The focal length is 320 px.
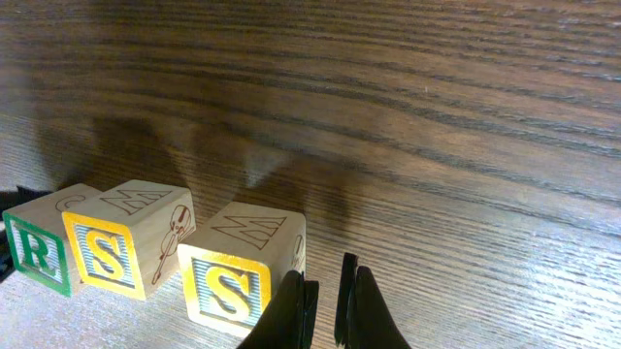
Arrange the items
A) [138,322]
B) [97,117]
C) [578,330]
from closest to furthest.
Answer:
1. [578,330]
2. [97,117]
3. [138,322]

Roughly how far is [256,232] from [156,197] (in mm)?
45

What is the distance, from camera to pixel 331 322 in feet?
0.41

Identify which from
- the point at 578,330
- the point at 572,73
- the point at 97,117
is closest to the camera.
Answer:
the point at 572,73

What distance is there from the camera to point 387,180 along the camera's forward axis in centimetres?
9.8

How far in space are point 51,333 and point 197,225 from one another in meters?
0.17

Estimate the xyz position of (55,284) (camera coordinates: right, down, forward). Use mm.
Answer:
(-98, 43, 122)

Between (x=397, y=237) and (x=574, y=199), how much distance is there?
0.160 feet

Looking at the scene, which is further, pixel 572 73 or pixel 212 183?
pixel 212 183

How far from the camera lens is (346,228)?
0.355 ft

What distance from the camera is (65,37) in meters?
0.12

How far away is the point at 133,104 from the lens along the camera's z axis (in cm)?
11.9

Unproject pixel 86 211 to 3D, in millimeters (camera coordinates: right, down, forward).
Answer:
(-74, 13, 104)

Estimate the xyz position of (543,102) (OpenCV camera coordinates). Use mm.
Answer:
(59, -18, 78)

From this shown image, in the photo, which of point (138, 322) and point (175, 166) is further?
point (138, 322)

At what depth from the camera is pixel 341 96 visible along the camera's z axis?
9.4cm

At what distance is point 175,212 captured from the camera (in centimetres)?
11.7

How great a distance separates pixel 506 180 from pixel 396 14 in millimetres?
55

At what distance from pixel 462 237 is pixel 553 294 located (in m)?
0.03

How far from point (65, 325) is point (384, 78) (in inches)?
9.32

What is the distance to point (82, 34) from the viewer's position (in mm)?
115

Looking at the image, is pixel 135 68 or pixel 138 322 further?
pixel 138 322

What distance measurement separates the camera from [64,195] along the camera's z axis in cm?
13.3
